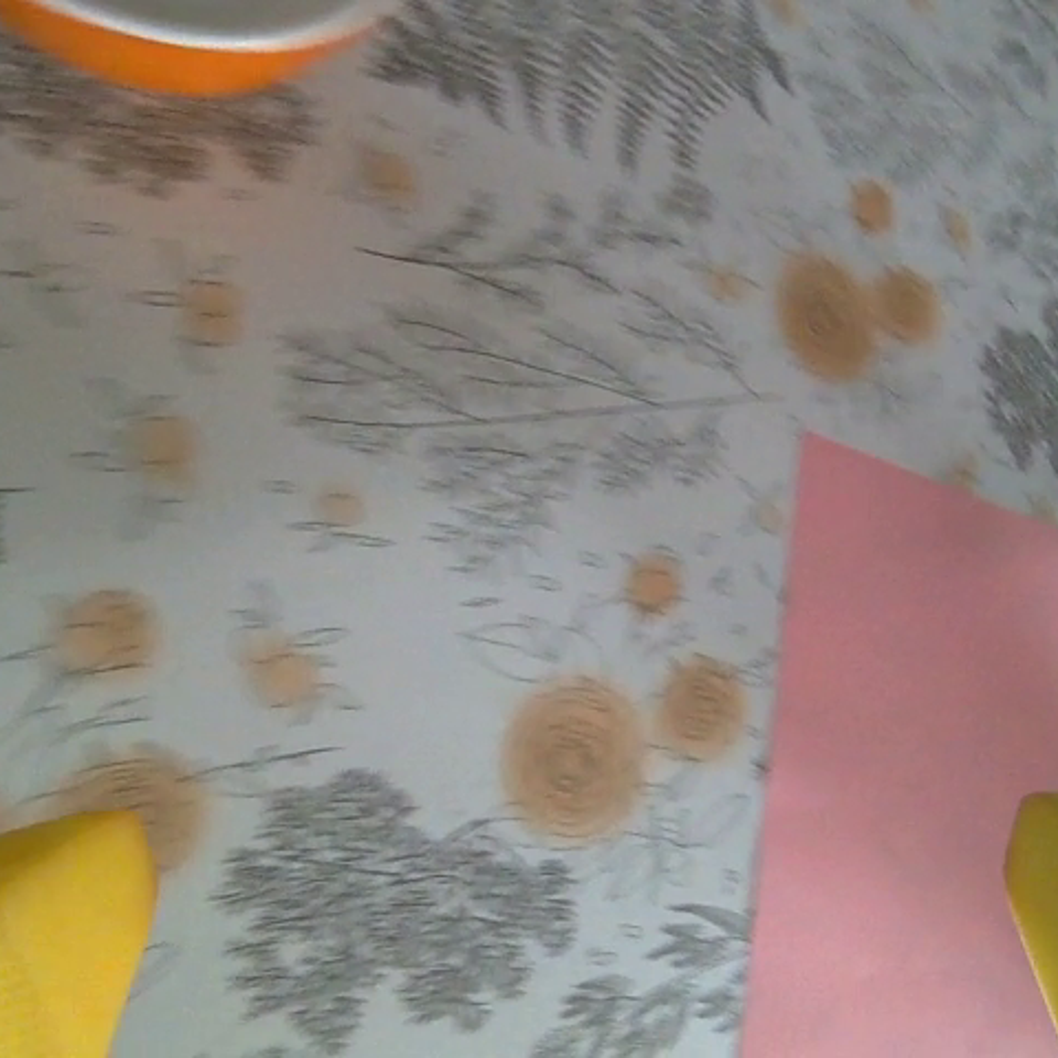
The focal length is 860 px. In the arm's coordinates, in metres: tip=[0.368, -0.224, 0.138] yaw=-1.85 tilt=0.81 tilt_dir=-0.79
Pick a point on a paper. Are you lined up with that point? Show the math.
Paper: at (973, 649)
Spot straight below the gripper: (335, 790)
Offset right in the image: about 0.218 m
Offset up in the image: about 0.039 m
Image right, in the arm's axes = (cos(yaw), sin(yaw)) = (cos(-1.85), sin(-1.85)) = (-0.276, -0.961)
Image up, in the arm's axes = (-sin(yaw), cos(yaw)) = (0.961, -0.276)
Move = offset right * image right + offset up * image up = 0.218 * (-0.276, -0.961) + 0.039 * (0.961, -0.276) = (-0.023, -0.220) m
Goal = tip + move = (0.368, -0.224) + (-0.023, -0.220) = (0.345, -0.444) m
Distance to move = sqrt((-0.023)^2 + (-0.220)^2) = 0.221 m
Lined up (within 0.02 m)? 0.221 >= 0.02, so no
